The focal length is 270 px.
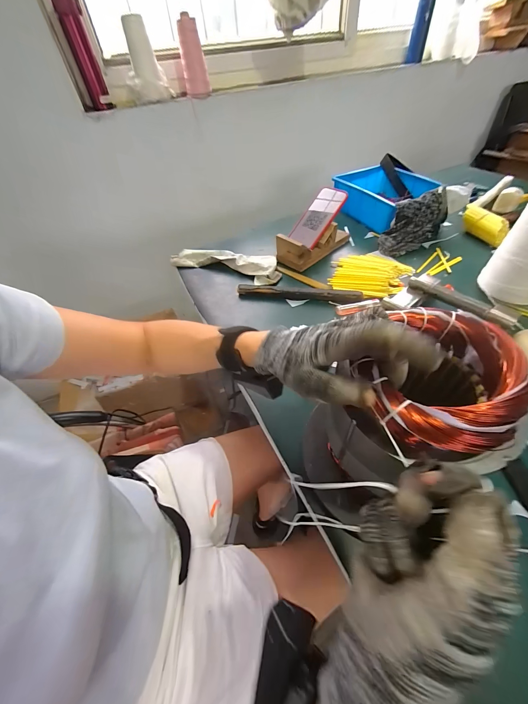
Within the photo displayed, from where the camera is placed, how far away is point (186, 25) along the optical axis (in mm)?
675

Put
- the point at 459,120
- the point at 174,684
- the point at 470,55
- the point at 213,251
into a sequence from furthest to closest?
1. the point at 459,120
2. the point at 470,55
3. the point at 213,251
4. the point at 174,684

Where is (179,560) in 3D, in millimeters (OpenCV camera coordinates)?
(-129, 319, 405)

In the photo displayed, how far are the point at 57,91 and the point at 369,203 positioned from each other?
0.852 metres

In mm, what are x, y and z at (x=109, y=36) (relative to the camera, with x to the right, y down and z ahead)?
(-555, -1136, 956)

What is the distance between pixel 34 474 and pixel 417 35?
1.660m

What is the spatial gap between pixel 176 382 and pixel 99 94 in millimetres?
849

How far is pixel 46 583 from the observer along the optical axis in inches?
7.26

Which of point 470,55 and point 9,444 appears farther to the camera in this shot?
point 470,55

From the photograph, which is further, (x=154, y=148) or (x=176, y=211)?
(x=176, y=211)

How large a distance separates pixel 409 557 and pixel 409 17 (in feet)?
6.001

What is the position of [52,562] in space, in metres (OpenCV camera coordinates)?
(-0.153, 0.152, 0.192)

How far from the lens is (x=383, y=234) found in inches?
25.76

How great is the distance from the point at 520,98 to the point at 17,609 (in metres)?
2.200

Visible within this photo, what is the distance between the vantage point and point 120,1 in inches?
34.39

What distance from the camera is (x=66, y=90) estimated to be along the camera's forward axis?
69.3 cm

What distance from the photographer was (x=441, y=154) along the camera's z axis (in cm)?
151.8

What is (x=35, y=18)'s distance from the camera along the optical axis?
62.8cm

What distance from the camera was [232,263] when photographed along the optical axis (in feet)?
2.072

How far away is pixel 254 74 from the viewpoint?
0.891 m

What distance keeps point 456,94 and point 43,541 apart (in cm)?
202.1

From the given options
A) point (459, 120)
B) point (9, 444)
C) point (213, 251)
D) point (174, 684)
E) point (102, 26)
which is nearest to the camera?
point (9, 444)

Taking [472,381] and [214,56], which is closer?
[472,381]
